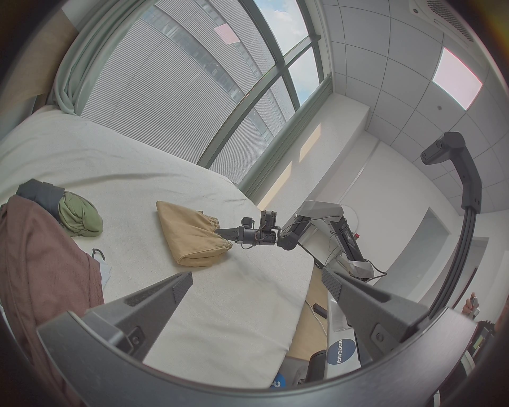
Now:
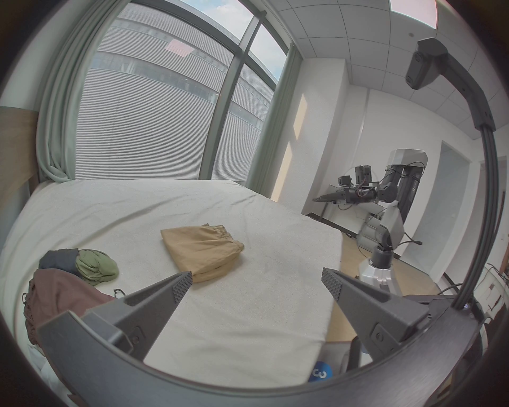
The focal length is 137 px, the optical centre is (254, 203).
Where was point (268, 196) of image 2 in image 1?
[255, 204]
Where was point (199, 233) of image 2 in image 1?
[194, 219]
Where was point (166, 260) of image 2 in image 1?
[155, 234]
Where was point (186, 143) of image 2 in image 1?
[199, 126]
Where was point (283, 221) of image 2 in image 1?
hidden
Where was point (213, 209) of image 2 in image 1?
[207, 200]
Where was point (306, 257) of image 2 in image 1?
[281, 271]
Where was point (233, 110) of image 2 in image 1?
[250, 115]
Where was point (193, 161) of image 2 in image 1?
[197, 146]
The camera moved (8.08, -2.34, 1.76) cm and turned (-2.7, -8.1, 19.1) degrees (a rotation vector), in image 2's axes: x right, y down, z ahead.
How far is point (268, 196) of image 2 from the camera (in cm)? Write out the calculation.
Same point in image 1: (255, 204)
Lens distortion: small
Corrected for the turn = (255, 204) rotated by (2.7, 8.1, -19.1) degrees = (273, 194)
Parallax in x = 273 - 268 = 5 px, too small to triangulate
Depth: about 236.5 cm
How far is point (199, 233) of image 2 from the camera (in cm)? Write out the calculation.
Same point in image 1: (194, 219)
Lens distortion: small
Corrected for the turn = (194, 219) rotated by (2.7, 8.1, -19.1) degrees = (223, 227)
Parallax in x = 223 - 199 = 24 px
Pixels from centre = 223 - 254 = -31 px
Depth = (focal length * move right - pixels from centre * move ahead) / parallax = (137 * 8.08 - (-31) * 1.76) / 24 = (1106.96 - (-54.56)) / 24 = 1161.52 / 24 = 48.4 cm
